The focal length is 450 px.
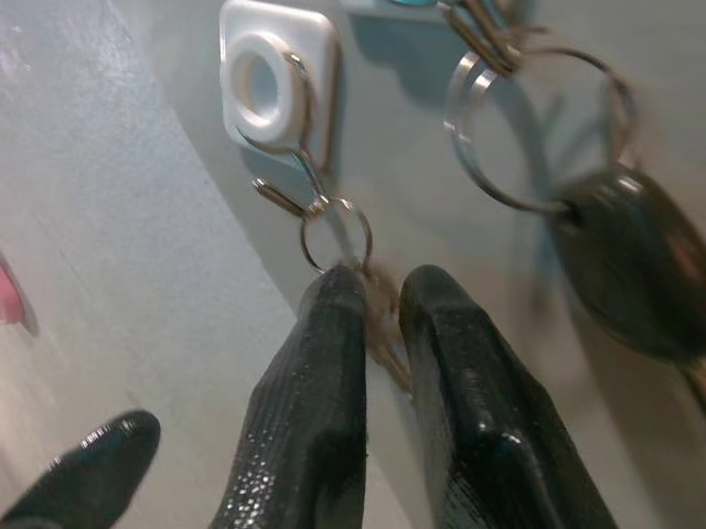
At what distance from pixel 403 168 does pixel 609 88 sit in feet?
0.152

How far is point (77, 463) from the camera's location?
149 millimetres

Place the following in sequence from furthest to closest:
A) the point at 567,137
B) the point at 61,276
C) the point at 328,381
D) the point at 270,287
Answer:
1. the point at 61,276
2. the point at 270,287
3. the point at 567,137
4. the point at 328,381

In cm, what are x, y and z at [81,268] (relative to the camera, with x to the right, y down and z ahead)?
(-20.2, 0.7, 33.4)

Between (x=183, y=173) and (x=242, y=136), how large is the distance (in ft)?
0.220

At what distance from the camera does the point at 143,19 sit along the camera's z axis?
17.0cm

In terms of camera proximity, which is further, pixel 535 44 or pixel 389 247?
pixel 389 247

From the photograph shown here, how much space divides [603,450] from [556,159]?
66 mm

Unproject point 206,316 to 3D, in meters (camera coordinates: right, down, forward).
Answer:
(-0.072, 0.029, 0.221)

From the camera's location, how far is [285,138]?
0.400 ft

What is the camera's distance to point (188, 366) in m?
0.260

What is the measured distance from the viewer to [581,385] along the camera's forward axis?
0.321ft

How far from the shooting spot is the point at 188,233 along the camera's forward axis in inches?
8.07

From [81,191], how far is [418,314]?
0.881ft

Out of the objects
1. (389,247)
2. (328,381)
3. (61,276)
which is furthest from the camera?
(61,276)

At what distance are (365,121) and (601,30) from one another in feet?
0.178

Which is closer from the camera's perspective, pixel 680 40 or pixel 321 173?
pixel 680 40

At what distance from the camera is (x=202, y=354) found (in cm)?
24.0

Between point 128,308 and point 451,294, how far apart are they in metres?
0.269

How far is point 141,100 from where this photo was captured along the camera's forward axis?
193 mm

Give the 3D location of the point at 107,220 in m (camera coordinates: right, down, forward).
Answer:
(-0.146, -0.022, 0.267)

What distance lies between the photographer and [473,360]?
0.217 feet
